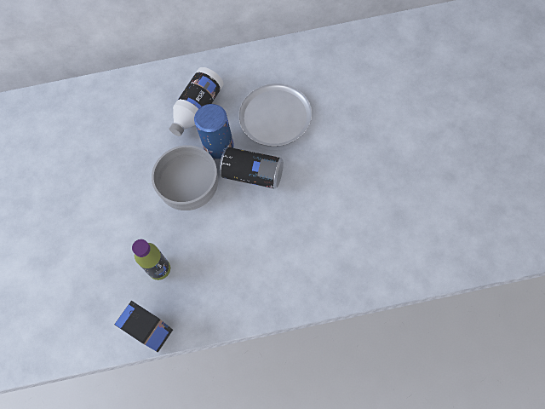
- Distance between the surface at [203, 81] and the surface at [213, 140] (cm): 16
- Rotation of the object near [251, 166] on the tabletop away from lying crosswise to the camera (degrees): 15
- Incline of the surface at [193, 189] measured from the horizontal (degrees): 0
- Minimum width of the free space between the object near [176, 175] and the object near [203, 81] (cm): 3
